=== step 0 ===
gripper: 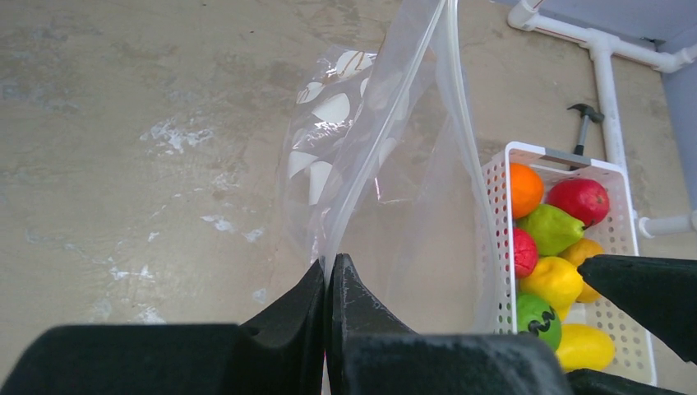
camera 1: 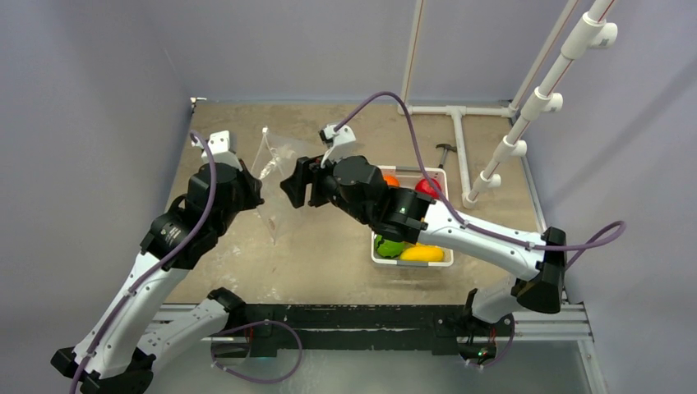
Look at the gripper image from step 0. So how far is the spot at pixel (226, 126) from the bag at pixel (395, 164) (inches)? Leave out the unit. 8.9
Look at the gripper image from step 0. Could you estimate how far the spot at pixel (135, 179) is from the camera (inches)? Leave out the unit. 15.4
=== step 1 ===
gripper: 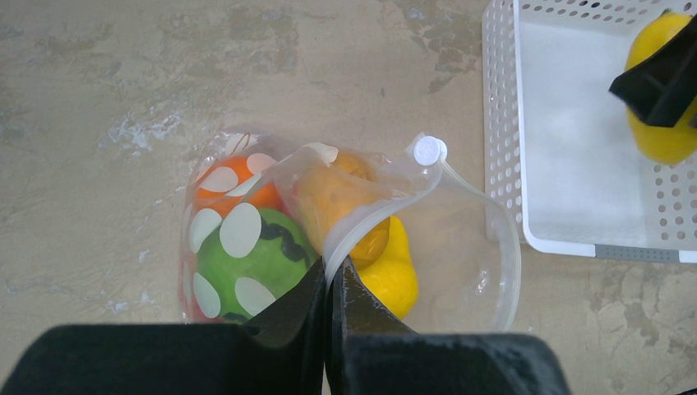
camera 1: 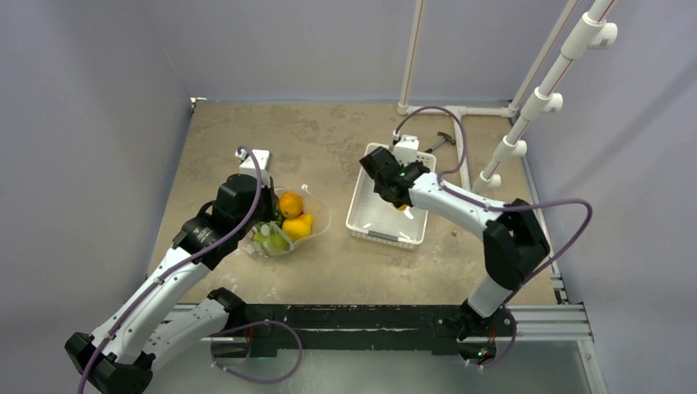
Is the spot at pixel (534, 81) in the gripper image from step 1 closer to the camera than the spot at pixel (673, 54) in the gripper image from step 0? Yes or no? Yes
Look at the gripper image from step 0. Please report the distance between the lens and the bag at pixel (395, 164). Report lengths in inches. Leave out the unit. 19.3
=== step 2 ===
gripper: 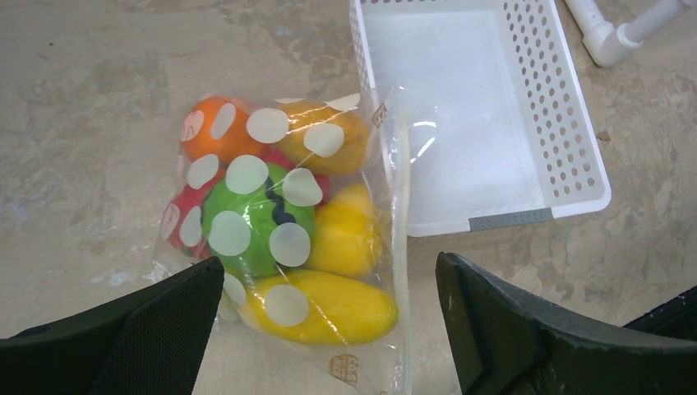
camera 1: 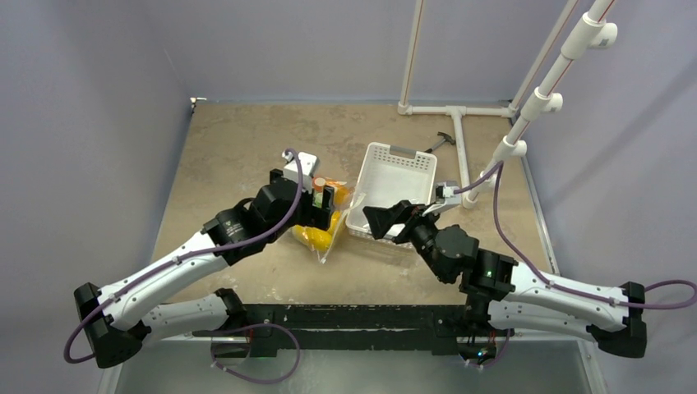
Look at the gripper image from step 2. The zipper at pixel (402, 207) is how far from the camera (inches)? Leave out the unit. 10.2
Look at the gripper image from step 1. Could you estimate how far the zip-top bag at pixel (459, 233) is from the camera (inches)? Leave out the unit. 14.3
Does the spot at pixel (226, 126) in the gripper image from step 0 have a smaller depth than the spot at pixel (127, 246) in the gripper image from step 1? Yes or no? No
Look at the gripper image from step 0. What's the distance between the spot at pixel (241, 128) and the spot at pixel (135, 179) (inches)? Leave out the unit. 5.2
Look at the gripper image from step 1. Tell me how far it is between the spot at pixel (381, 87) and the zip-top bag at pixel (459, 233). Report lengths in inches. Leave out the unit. 7.0
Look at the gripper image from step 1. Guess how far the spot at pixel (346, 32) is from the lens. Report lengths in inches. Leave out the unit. 15.4
